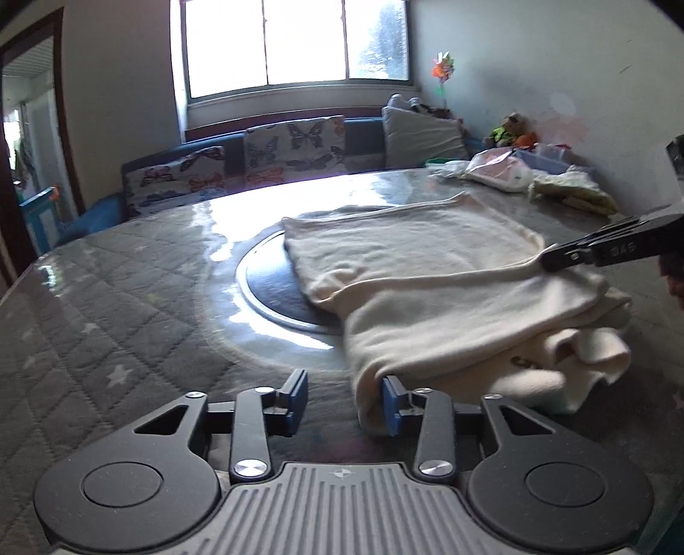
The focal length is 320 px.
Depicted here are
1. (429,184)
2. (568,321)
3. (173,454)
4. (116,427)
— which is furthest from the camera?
(429,184)

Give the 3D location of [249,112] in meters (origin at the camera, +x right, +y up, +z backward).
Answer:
(-0.741, 1.473, -2.110)

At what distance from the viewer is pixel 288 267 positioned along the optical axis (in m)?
0.319

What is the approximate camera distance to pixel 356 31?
2.111 m

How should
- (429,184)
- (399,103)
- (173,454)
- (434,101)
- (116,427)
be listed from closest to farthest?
(173,454) → (116,427) → (429,184) → (399,103) → (434,101)

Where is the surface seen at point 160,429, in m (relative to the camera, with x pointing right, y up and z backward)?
(-0.052, -0.037, -0.074)

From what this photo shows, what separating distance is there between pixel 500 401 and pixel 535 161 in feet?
5.934

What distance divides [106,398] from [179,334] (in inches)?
3.27

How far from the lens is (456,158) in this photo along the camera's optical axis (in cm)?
185.3

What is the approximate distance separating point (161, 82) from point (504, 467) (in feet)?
7.136

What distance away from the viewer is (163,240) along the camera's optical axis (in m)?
0.405

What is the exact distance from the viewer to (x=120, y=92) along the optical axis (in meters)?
1.241

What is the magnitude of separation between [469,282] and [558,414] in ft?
0.430

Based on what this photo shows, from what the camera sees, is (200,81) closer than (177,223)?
No

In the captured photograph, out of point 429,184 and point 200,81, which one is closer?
point 429,184

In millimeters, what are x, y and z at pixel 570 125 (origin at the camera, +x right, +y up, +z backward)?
(1314, 1017, -1288)

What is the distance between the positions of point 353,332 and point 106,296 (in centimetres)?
29.0

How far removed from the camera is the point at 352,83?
2.328 meters

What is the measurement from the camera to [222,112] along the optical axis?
6.665 ft

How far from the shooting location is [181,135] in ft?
5.287

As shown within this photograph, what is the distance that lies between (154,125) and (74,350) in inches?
74.71

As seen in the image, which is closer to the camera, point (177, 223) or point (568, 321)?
point (568, 321)

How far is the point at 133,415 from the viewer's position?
166 millimetres
